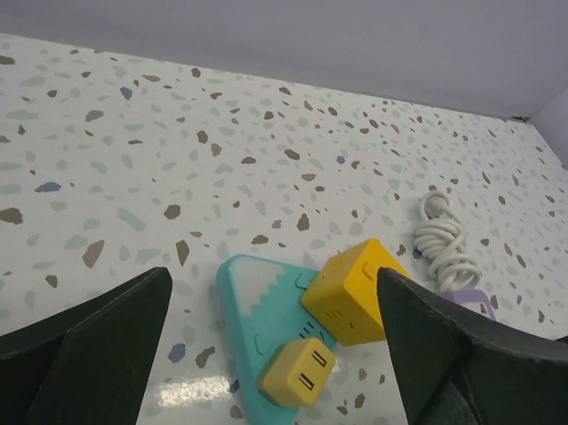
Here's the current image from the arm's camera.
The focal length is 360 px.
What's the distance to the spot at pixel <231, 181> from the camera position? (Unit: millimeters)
Roughly 397 millimeters.
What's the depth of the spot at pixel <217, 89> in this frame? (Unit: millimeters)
Approximately 475 millimeters.
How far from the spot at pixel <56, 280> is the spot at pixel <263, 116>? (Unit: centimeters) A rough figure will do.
My estimate is 31 centimeters.
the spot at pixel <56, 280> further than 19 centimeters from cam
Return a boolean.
True
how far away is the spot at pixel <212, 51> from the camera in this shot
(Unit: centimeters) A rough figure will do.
Roughly 51 centimeters from the viewpoint.
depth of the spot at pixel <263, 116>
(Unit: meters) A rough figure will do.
Around 0.48 meters.
